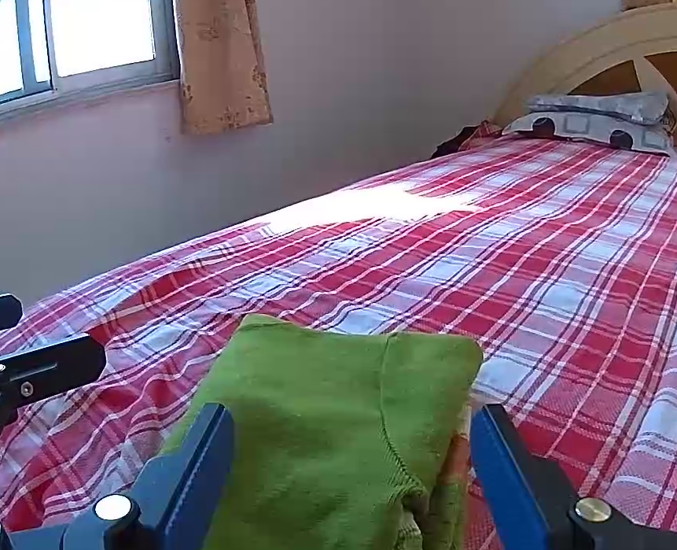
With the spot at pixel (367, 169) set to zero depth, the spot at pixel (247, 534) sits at -1.9 meters.
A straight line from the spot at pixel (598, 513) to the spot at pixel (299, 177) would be 1.9 meters long.
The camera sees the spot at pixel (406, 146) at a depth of 2.3 meters.
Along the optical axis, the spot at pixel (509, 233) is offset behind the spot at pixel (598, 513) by 0.6 meters.
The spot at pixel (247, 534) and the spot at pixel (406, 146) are 2.2 meters apart.
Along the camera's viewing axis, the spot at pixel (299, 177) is 1.9 meters out.
